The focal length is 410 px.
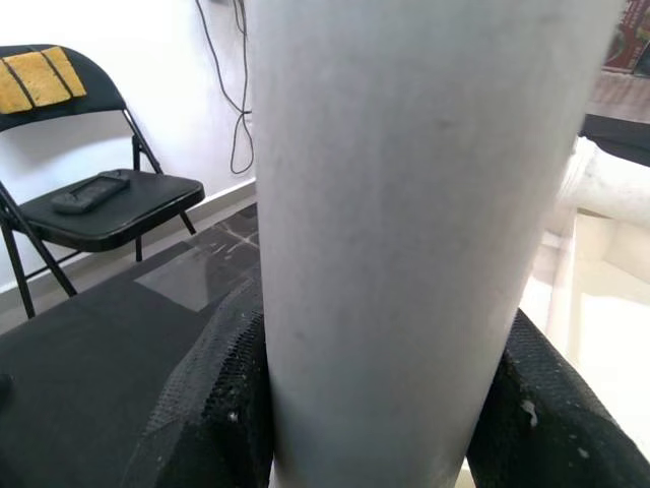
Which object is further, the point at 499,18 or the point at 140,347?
the point at 140,347

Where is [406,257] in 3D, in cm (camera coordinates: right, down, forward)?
(1.0, 0.2, 4.9)

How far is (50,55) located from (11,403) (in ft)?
3.432

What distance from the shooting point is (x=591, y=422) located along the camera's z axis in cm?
5.7

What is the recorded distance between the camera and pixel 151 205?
1007mm

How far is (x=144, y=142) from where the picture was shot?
122.9cm

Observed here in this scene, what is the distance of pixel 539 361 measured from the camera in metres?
0.064

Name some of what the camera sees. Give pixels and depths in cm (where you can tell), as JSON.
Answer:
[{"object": "black folding chair", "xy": [152, 196]}, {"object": "white wall", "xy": [123, 61]}, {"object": "yellow cushion", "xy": [40, 76], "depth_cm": 95.8}]

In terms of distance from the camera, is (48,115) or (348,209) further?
(48,115)

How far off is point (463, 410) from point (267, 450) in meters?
0.033

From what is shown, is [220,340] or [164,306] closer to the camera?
[220,340]

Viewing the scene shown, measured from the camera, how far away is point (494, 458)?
0.217ft

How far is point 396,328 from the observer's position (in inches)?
2.05

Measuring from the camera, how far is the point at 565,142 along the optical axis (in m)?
0.049

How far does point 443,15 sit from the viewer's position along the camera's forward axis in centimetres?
4.0

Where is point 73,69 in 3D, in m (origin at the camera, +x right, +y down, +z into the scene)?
(-0.624, -0.418, 1.011)

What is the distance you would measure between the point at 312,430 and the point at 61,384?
21.5 centimetres

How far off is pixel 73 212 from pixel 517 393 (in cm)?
109.4
